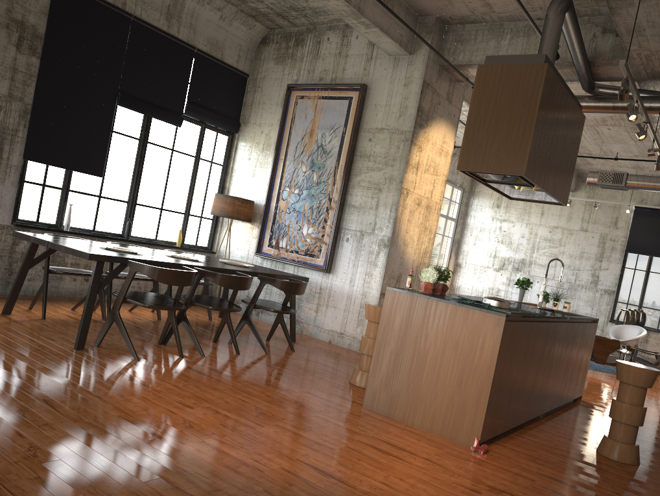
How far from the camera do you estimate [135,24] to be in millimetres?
8953

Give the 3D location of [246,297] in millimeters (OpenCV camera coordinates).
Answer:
(-1519, 894, 10454)

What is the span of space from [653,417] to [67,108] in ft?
31.7

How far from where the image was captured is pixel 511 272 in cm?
1892

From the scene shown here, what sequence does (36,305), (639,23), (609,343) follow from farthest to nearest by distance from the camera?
(609,343) → (36,305) → (639,23)

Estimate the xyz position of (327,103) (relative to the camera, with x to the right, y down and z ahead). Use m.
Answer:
(-0.05, -2.44, 9.80)

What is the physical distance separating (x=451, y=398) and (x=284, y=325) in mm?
3397

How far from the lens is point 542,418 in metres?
6.92

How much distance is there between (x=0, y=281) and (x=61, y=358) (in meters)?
3.19

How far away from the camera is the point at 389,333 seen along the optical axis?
5742 millimetres

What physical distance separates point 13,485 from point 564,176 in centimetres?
569

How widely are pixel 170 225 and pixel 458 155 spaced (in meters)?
11.1

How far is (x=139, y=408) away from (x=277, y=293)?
18.3 feet

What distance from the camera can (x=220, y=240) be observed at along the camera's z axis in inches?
433

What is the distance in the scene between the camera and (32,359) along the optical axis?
5.21 m

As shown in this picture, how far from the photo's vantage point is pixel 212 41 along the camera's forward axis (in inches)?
400

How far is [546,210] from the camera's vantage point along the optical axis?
1851 centimetres

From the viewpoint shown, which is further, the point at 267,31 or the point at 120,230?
the point at 267,31

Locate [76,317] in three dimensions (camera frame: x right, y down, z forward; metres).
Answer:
(-3.29, 0.90, 7.44)

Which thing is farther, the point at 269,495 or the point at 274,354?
the point at 274,354

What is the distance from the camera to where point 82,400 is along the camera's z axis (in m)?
4.43

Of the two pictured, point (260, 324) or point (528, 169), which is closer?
point (528, 169)

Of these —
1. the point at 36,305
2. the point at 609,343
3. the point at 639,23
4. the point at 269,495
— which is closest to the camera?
the point at 269,495
